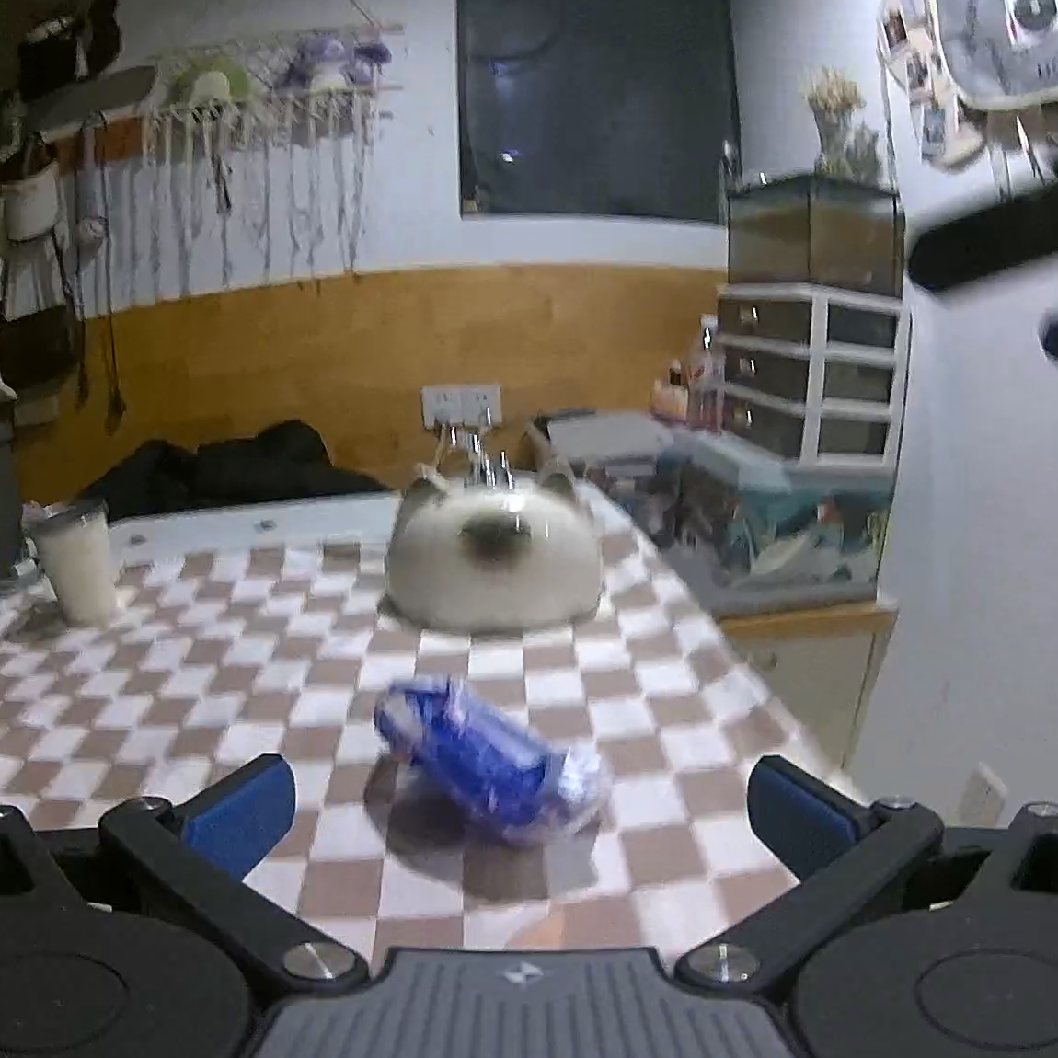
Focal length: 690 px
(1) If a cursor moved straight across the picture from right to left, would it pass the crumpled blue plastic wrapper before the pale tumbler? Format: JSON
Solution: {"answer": "yes"}
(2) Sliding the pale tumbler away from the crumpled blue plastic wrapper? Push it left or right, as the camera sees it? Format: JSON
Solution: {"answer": "left"}
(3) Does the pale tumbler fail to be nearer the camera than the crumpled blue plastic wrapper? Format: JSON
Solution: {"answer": "yes"}
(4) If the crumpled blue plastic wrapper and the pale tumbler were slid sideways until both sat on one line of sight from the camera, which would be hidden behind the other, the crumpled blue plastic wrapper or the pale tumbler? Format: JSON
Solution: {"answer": "the pale tumbler"}
